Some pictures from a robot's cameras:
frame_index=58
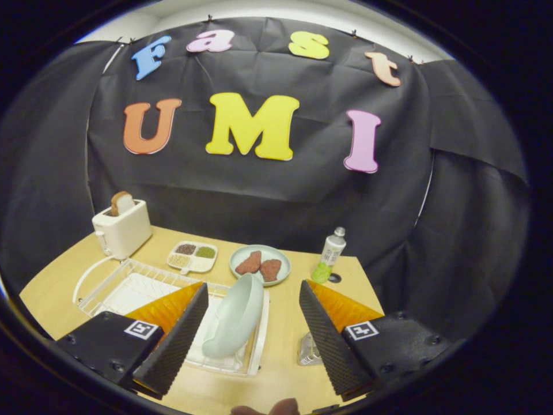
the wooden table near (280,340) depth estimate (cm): 31.4
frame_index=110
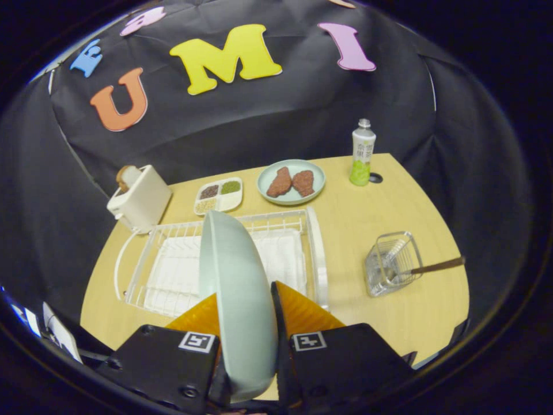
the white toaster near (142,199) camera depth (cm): 46.0
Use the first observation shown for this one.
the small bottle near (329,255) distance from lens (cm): 52.7
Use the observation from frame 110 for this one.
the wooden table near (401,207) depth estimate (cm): 43.0
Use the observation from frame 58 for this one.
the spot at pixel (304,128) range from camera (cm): 64.4
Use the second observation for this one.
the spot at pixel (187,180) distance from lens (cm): 78.8
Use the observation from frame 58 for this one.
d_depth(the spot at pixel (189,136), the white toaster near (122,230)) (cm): 19.4
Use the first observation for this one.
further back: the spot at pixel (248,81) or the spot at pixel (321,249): spot at pixel (321,249)
